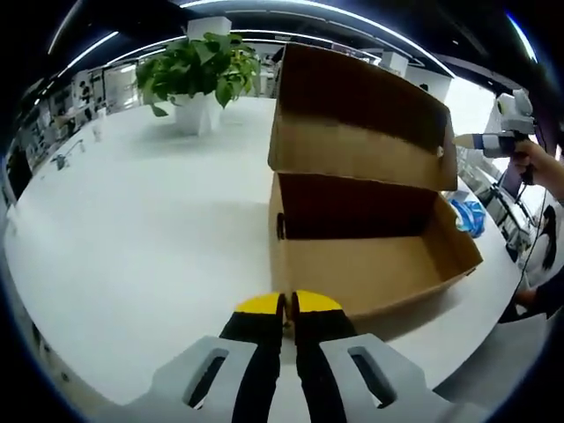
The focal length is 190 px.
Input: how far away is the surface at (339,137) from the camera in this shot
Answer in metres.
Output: 0.229 metres.
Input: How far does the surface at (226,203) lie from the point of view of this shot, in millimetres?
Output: 282 millimetres.
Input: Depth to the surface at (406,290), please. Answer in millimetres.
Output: 194 millimetres.
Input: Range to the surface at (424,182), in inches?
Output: 10.1 inches.
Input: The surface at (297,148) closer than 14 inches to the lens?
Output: Yep.
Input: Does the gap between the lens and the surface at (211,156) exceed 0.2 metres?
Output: Yep.
